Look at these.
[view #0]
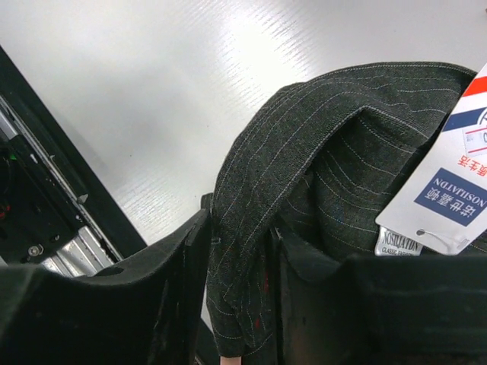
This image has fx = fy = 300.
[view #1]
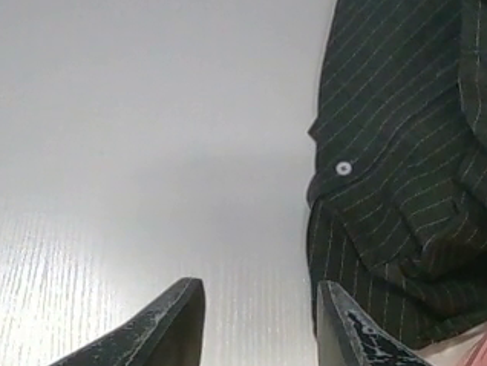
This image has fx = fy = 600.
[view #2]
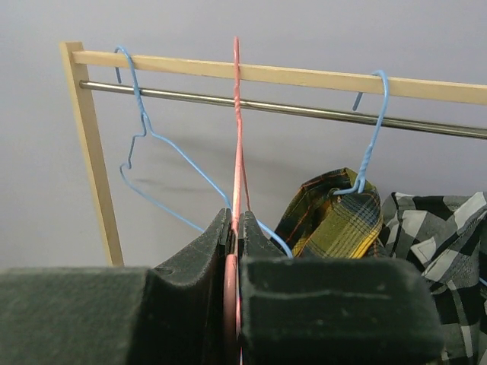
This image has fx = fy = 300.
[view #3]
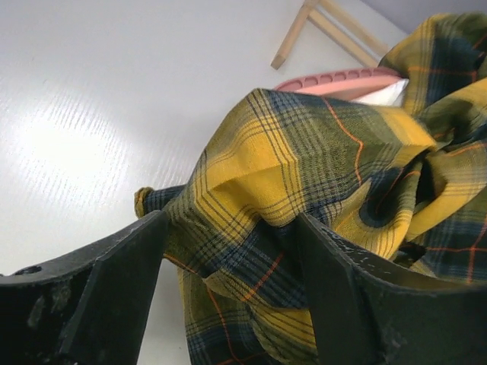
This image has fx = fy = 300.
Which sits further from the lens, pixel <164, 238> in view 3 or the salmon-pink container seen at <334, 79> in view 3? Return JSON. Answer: {"answer": "salmon-pink container seen at <334, 79> in view 3"}
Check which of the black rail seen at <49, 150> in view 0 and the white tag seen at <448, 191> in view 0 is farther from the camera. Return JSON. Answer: {"answer": "black rail"}
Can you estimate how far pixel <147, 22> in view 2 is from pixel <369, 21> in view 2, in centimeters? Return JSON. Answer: {"answer_cm": 31.5}
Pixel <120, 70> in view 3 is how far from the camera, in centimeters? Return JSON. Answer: {"answer_cm": 32.7}
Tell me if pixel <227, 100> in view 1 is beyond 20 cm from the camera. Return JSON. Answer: {"answer": true}
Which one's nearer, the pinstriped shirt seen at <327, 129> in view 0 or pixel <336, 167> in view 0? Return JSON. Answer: {"answer": "pinstriped shirt seen at <327, 129> in view 0"}
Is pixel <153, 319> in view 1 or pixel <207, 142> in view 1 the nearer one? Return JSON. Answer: {"answer": "pixel <153, 319> in view 1"}
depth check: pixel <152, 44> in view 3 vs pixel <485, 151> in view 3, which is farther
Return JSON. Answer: {"answer": "pixel <152, 44> in view 3"}
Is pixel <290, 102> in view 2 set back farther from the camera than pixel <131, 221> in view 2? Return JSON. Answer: {"answer": false}
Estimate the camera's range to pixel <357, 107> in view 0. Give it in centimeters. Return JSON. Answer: {"answer_cm": 11.5}
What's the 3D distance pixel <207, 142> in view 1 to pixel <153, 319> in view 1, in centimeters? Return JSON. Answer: {"answer_cm": 36.8}
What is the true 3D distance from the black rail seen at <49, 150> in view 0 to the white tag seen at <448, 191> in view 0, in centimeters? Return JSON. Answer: {"answer_cm": 34.6}
